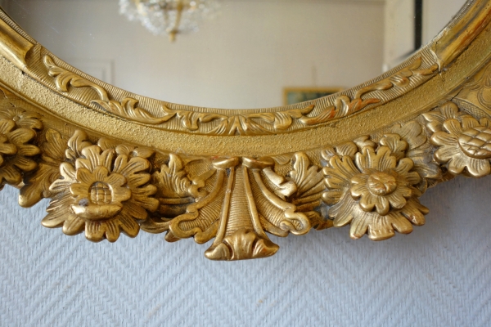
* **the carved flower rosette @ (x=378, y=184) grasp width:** 7.4 cm
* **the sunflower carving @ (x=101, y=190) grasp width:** 7.1 cm
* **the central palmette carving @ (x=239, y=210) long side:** 11.6 cm
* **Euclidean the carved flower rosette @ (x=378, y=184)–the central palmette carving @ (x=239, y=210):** 9.0 cm
